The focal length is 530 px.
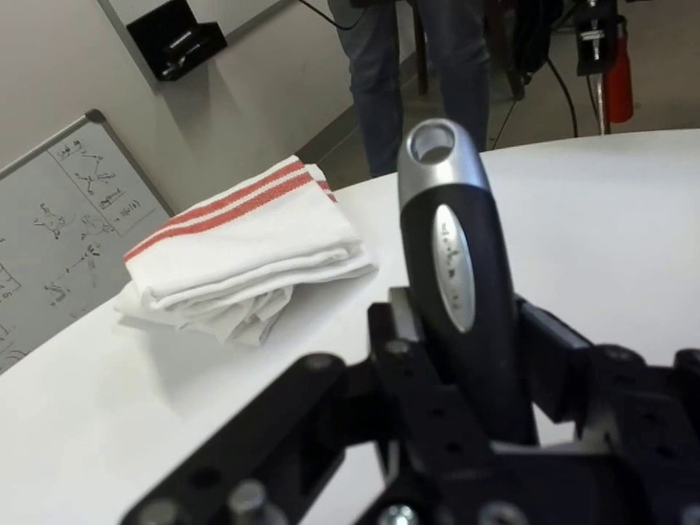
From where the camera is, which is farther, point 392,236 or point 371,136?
point 371,136

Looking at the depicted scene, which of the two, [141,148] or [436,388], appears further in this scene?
[141,148]

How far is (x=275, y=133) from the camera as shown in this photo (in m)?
1.954

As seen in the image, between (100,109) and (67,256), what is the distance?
0.421 meters

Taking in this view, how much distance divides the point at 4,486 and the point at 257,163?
1.685 metres

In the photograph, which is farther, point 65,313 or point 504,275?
point 65,313

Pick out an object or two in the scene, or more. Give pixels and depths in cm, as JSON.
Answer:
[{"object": "spoon", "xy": [472, 291], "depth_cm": 14.5}]

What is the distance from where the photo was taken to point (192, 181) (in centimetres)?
176.6

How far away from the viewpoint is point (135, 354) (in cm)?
38.7

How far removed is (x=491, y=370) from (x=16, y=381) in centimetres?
41.2

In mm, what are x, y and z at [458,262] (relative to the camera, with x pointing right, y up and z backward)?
(30, 0, -147)

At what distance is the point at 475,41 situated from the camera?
1.235m

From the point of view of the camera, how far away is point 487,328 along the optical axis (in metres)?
0.144

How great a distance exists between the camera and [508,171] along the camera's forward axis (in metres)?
0.384

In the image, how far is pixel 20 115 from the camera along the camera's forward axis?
136.5 centimetres

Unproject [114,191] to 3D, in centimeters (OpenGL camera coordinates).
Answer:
(-68.4, 20.7, -156.5)

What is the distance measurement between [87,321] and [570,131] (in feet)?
5.142

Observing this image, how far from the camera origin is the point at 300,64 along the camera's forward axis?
1.948m
